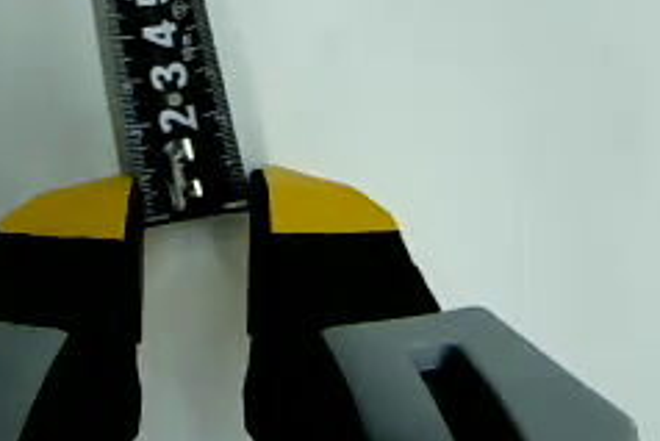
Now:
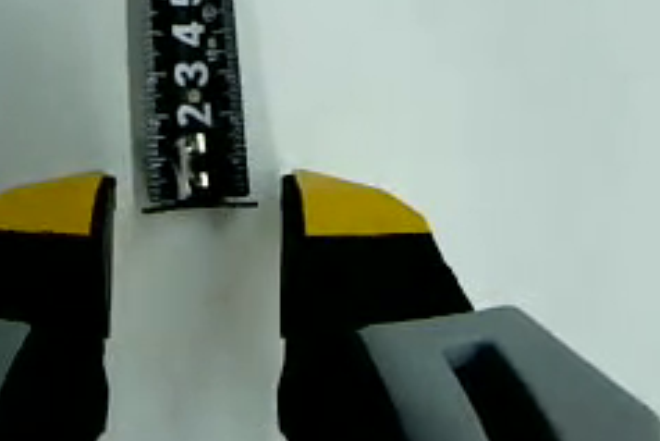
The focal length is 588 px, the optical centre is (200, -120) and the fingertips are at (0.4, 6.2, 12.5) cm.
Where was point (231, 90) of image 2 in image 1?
[213, 88]
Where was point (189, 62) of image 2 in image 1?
[166, 64]
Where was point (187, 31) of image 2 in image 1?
[158, 32]
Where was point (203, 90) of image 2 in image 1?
[184, 91]
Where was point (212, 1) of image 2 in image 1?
out of view
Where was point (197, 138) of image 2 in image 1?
[184, 144]
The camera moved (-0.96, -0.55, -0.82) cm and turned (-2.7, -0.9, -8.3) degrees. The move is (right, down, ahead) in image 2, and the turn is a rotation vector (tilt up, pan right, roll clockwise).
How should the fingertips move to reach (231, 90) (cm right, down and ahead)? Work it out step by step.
In image 1: (213, 88)
Lens distortion: too large to triangulate
Estimated depth ≈ 13.5 cm
Right of the camera ≈ 0.8 cm
Down from the camera ≈ 5.0 cm
Offset = (right, down, depth) − fingertips = (0.8, 5.0, 13.5) − (0.4, 6.2, 12.5) = (0.4, -1.2, 1.0) cm
Between the fingers? maybe
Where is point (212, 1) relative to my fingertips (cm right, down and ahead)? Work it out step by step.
In image 1: out of view, so can't triangulate
Estimated depth ≈ 14.4 cm
Right of the camera = (x − centre x) × depth / focal length = (212 − 200) × 14.4 / 588 = 0.3 cm
Down from the camera = (y − centre y) × depth / focal length = (1 − (-120)) × 14.4 / 588 = 3.0 cm
Offset = (right, down, depth) − fingertips = (0.3, 3.0, 14.4) − (0.4, 6.2, 12.5) = (-0.1, -3.2, 1.9) cm
Between the fingers? no
